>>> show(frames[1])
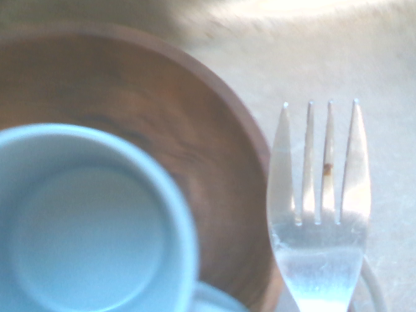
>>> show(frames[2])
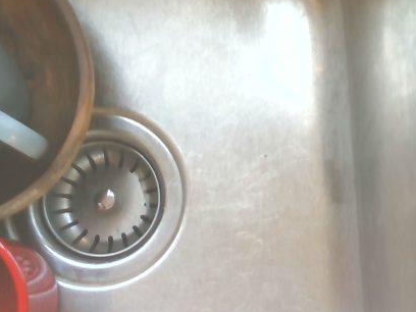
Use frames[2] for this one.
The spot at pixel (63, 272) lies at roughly 399 millimetres from the camera.
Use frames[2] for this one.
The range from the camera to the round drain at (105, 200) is 403 millimetres.
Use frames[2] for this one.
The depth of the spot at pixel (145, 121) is 408 millimetres.
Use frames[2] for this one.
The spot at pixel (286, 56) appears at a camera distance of 407 millimetres.
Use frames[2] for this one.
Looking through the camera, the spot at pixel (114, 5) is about 417 millimetres away.
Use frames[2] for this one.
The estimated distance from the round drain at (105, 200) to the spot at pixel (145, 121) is 58 millimetres.
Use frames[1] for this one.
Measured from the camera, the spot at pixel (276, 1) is 276 millimetres away.
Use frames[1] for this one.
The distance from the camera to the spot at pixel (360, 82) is 274 millimetres.
